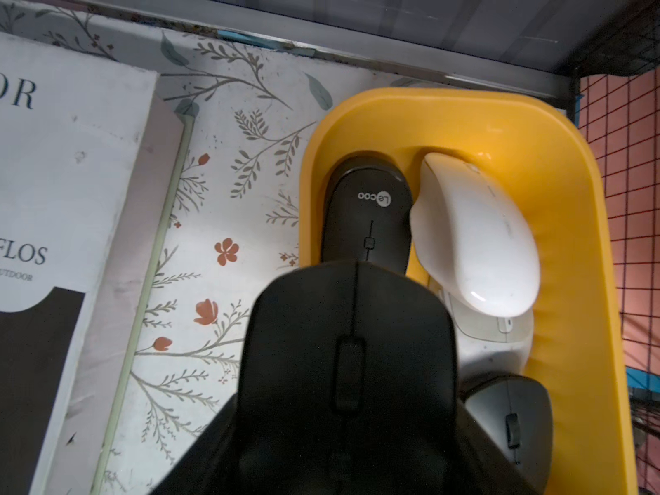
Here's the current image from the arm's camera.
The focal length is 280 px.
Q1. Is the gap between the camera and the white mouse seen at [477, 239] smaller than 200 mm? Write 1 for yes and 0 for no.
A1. 1

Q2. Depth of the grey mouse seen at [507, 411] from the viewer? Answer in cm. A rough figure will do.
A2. 15 cm.

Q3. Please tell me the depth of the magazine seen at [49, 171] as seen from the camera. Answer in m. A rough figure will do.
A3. 0.15 m.

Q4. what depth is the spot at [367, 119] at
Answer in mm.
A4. 154 mm.

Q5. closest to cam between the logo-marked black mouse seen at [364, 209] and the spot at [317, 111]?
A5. The logo-marked black mouse seen at [364, 209].

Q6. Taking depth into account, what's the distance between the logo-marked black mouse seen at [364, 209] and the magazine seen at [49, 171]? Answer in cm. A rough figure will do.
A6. 17 cm.

